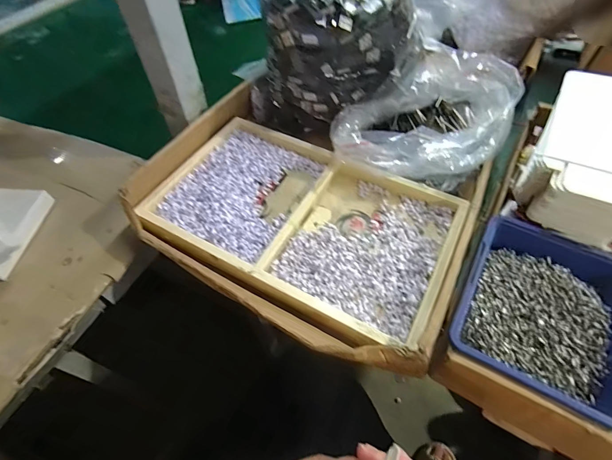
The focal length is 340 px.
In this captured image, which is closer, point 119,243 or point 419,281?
point 419,281

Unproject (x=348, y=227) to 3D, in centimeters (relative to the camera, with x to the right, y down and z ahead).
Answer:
(4.8, -0.3, 38.3)

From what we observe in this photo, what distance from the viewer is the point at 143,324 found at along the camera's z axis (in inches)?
22.62

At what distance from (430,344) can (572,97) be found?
0.292 meters

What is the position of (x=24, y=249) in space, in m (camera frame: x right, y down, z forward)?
(-0.321, 0.022, 0.385)

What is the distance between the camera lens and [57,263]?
1.238ft

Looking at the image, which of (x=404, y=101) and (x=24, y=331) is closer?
(x=24, y=331)

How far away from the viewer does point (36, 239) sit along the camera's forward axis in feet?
1.298

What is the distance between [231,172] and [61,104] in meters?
0.505

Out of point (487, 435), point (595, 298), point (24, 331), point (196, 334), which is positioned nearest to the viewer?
point (595, 298)

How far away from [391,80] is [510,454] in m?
0.930

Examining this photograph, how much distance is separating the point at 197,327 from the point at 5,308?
33.8cm

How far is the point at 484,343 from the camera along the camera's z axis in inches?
10.72

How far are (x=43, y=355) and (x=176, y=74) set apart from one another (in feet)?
1.039

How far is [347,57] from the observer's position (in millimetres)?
375

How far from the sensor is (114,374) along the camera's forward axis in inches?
21.81

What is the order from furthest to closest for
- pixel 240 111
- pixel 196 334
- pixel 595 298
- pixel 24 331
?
1. pixel 196 334
2. pixel 240 111
3. pixel 24 331
4. pixel 595 298

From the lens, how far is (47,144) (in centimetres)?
50.8

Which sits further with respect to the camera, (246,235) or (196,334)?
(196,334)

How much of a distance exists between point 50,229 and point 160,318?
25.4cm

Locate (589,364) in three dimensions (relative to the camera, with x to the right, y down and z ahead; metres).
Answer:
(0.218, 0.103, 0.259)

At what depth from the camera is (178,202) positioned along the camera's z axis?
0.391m

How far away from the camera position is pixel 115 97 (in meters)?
0.735
